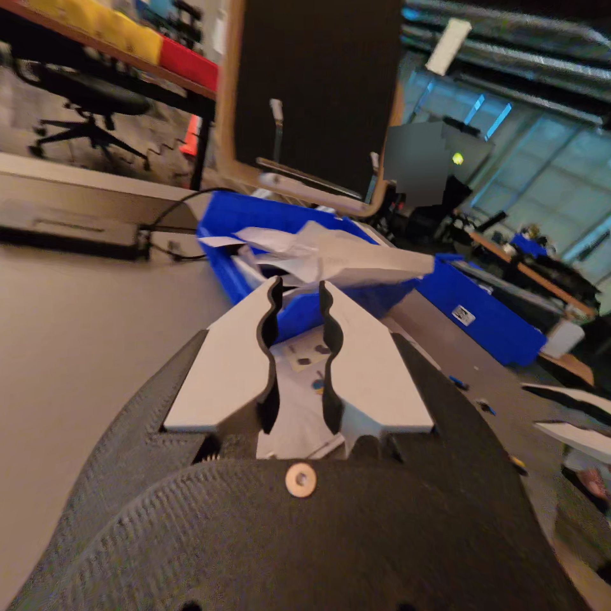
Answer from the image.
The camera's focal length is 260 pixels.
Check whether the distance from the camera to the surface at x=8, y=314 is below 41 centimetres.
yes
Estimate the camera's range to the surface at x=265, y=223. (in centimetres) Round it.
approximately 42 centimetres
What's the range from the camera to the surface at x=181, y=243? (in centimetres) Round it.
approximately 40 centimetres
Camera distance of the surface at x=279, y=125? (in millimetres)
approximately 349 millimetres
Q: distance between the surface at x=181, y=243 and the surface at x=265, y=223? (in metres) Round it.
approximately 0.13 metres
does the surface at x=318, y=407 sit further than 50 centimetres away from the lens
no
